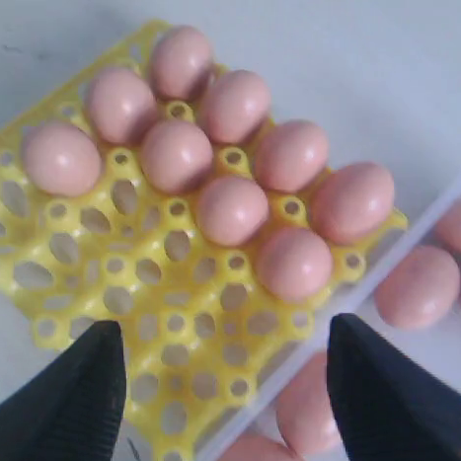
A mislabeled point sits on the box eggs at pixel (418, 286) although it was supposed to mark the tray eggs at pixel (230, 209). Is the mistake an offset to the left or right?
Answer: Right.
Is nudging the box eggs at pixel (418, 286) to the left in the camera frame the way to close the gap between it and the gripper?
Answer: Yes.
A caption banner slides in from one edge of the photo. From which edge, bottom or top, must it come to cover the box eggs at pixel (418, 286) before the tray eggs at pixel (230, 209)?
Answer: Bottom.
